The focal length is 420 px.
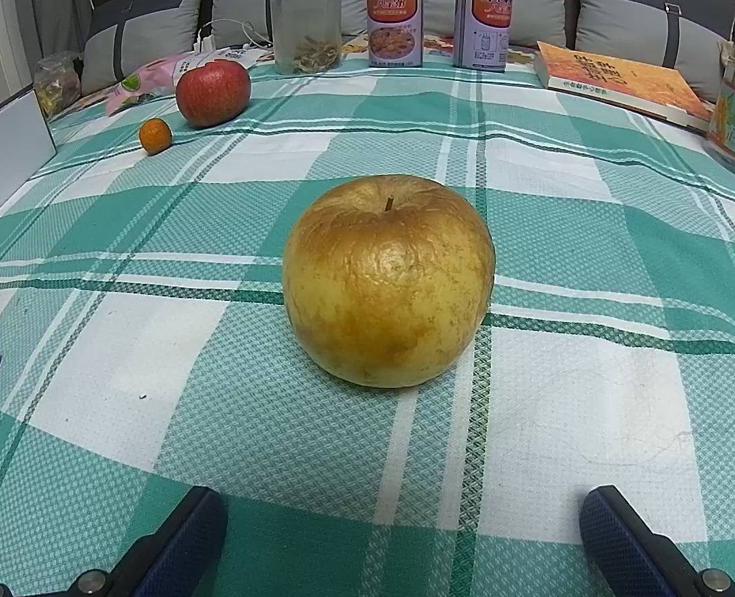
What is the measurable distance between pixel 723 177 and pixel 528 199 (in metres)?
0.233

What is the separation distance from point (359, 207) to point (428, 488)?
8.2 cm

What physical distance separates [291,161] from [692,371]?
0.806 ft

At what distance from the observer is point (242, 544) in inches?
3.79

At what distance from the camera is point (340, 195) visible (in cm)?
12.5

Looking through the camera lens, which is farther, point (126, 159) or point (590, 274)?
point (126, 159)

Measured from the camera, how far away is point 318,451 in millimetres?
116

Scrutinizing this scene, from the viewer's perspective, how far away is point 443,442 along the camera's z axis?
11.5 centimetres

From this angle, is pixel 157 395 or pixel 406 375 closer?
pixel 406 375

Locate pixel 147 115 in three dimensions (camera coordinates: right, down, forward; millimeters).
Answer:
(-271, -236, 433)

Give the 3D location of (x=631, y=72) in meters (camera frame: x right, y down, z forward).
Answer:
(0.316, -0.304, 0.396)

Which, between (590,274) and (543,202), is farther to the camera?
(543,202)

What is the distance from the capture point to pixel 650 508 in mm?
91

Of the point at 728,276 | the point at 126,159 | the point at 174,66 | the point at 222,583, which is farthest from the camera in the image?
the point at 174,66

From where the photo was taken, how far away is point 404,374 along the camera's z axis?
0.370ft

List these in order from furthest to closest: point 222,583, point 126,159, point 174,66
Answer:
point 174,66
point 126,159
point 222,583

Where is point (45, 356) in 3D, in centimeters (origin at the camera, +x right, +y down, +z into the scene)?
(-15.3, 1.9, 15.5)

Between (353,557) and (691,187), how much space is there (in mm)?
315

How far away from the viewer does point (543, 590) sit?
3.17 inches

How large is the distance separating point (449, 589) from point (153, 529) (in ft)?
0.286

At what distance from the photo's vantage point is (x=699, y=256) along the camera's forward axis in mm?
172

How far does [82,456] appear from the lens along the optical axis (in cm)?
11.8

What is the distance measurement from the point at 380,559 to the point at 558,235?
0.529 ft
